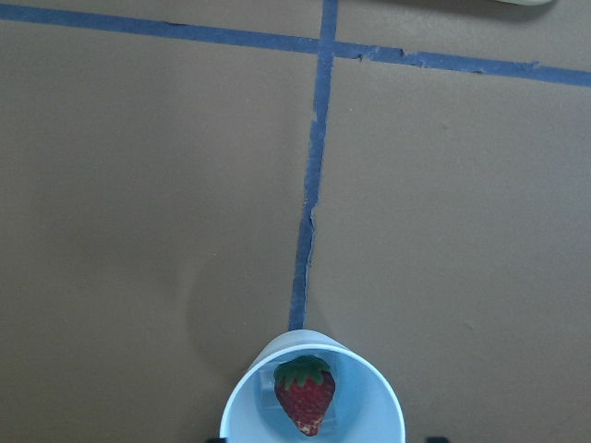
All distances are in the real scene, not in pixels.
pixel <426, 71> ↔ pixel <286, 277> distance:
6.1 inches
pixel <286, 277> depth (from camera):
10.2 inches
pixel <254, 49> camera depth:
10.4 inches
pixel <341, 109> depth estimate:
10.4 inches
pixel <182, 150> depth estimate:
10.3 inches
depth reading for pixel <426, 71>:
10.5 inches
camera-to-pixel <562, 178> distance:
10.6 inches
